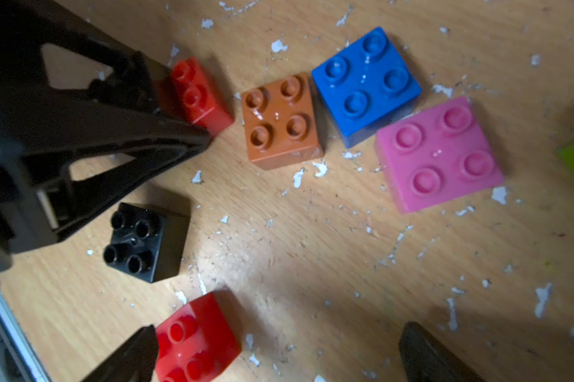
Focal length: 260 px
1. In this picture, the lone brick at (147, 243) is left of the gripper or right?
Left
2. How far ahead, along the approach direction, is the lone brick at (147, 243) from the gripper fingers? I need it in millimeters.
Approx. 39 mm
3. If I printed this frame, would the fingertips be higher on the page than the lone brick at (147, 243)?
No
